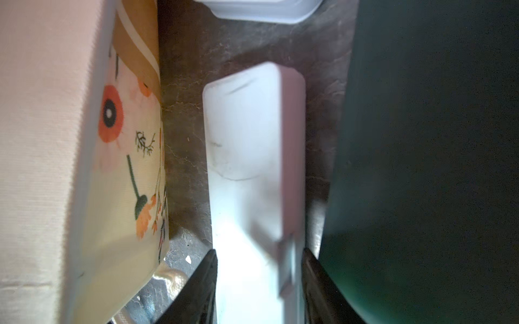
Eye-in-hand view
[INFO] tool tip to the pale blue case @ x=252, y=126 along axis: 31 mm
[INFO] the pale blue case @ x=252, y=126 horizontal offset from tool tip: 3 mm left
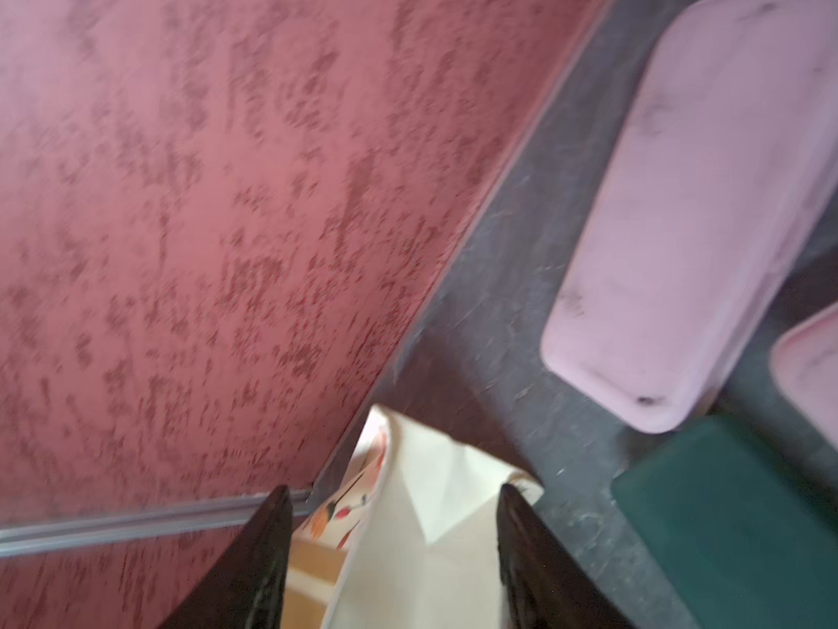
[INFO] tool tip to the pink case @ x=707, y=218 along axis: 117 mm
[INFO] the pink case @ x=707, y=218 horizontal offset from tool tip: 160 mm right
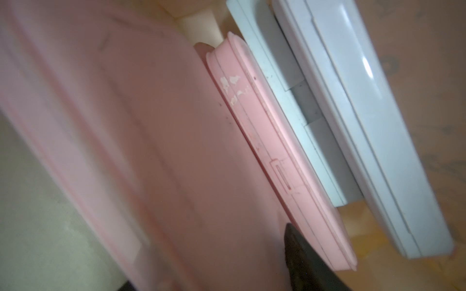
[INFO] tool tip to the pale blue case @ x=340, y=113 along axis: 14 mm
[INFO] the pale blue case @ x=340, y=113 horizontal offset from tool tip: 52 mm right
